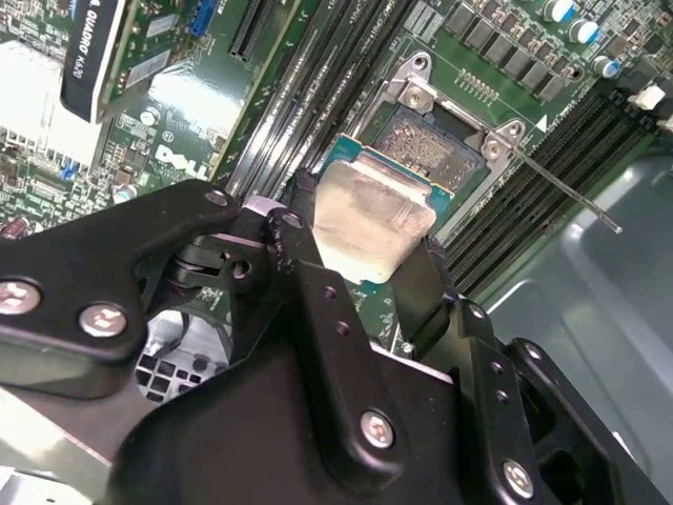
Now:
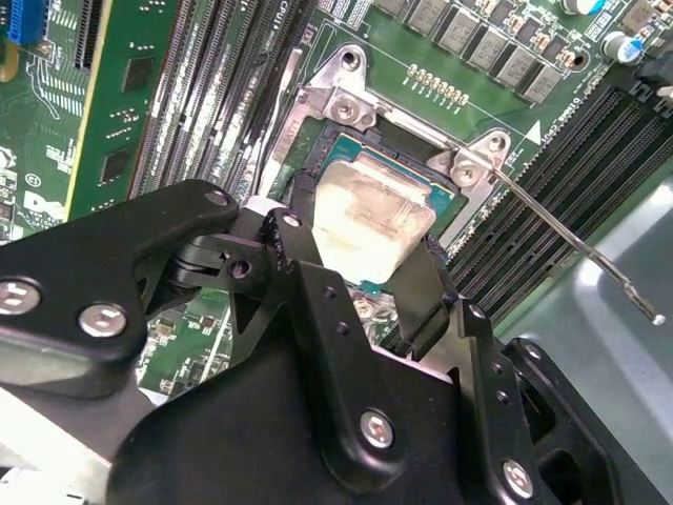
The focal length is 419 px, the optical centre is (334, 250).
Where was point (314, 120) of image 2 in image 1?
[388, 104]
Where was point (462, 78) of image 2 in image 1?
[495, 81]
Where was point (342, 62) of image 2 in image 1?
[414, 64]
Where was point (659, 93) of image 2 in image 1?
[629, 99]
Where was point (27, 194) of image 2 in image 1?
[160, 147]
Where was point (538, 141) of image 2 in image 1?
[544, 130]
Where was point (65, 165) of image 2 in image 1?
[195, 126]
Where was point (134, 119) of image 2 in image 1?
[267, 94]
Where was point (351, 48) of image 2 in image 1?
[422, 55]
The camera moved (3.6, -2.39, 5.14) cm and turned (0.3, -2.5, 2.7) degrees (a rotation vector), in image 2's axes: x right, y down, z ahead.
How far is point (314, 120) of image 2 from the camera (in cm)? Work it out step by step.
Same point in image 1: (388, 104)
Lens distortion: small
Corrected for the turn = (388, 104) rotated by (-0.3, 2.5, -2.7) degrees = (400, 103)
Disparity in x = 400 − 314 = 86 px
Pixels from centre = 400 − 334 = 66 px
Depth = (focal length × move right − pixels from centre × move ahead) / disparity = (419 × 3.6 − 66 × 5.14) / 86 = (1508.4 − 339.24) / 86 = 1169.16 / 86 = 13.6 cm
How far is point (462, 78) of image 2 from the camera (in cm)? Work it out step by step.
Same point in image 1: (495, 81)
Lens distortion: small
Corrected for the turn = (495, 81) rotated by (-0.3, 2.5, -2.7) degrees = (508, 73)
Disparity in x = 508 − 462 = 46 px
Pixels from centre = 508 − 334 = 174 px
Depth = (focal length × move right − pixels from centre × move ahead) / disparity = (419 × 3.6 − 174 × 5.14) / 46 = (1508.4 − 894.36) / 46 = 614.04 / 46 = 13.3 cm
